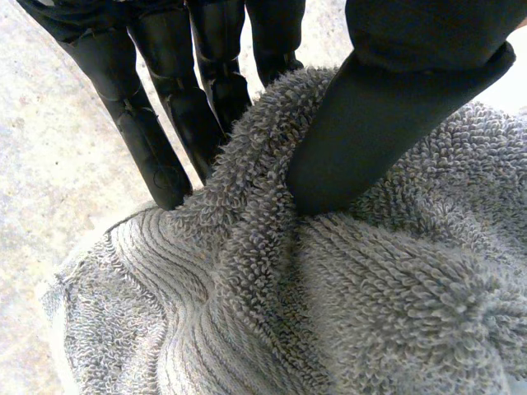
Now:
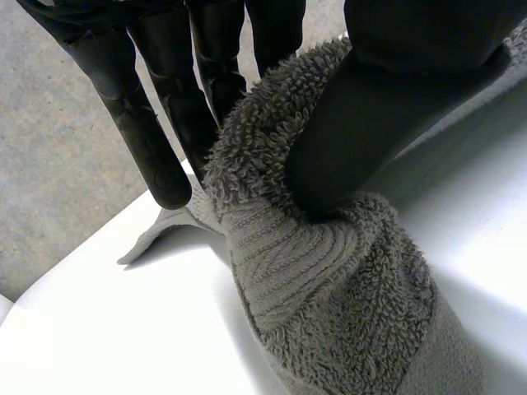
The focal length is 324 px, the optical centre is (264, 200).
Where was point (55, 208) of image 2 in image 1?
[24, 369]
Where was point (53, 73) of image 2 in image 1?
[32, 227]
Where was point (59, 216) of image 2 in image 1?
[28, 377]
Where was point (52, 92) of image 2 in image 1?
[30, 246]
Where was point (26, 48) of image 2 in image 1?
[7, 208]
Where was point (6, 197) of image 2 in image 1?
out of view
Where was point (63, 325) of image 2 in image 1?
out of view
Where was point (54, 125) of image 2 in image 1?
[30, 278]
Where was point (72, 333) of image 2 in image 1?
out of view
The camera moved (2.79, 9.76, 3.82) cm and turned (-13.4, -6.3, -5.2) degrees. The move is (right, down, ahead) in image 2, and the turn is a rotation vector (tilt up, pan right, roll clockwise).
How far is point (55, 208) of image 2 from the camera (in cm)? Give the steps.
Match in image 1: (24, 369)
Lens distortion: small
Corrected for the turn = (24, 369) rotated by (13.4, 6.3, 5.2) degrees = (82, 257)
Shift in y = 257 - 208 = 49 px
Pixels from centre = 257 - 200 = 57 px
Depth = (focal length · move down - pixels from centre · move ahead) / shift = (324 · 9.76 - 57 · 3.82) / 49 = (3162.24 - 217.74) / 49 = 2944.5 / 49 = 60.1 cm
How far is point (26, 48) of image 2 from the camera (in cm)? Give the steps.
Match in image 1: (7, 208)
Lens distortion: small
Corrected for the turn = (7, 208) rotated by (13.4, 6.3, 5.2) degrees = (58, 113)
Shift in y = 113 - 48 = 65 px
Pixels from centre = 113 - 200 = -87 px
Depth = (focal length · move down - pixels from centre · move ahead) / shift = (324 · 9.76 - (-87) · 3.82) / 65 = (3162.24 - (-332.34)) / 65 = 3494.58 / 65 = 53.8 cm
